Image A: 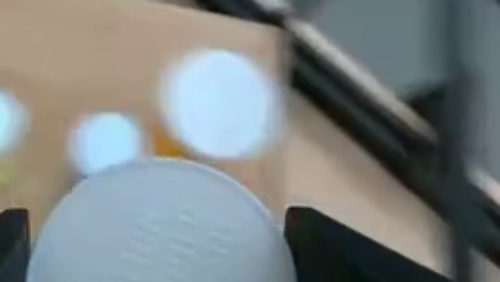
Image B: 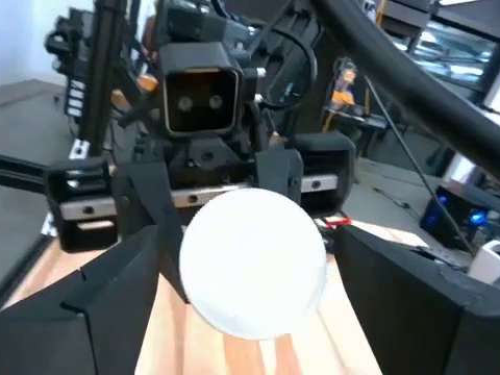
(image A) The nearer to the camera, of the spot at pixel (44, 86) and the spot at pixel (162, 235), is the spot at pixel (162, 235).
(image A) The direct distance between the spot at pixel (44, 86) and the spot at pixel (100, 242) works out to 8.0in.
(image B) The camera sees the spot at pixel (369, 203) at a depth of 149.3in.
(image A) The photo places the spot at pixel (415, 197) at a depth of 15.1in.
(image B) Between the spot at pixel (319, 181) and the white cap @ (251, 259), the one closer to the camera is the white cap @ (251, 259).
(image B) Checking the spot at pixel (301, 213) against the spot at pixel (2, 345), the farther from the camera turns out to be the spot at pixel (301, 213).
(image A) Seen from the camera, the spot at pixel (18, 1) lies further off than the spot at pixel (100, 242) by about 7.6in.
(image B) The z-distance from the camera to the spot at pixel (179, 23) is 9.6in.
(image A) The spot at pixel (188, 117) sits 9.0in from the camera.
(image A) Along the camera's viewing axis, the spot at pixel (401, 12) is 52.5in out.
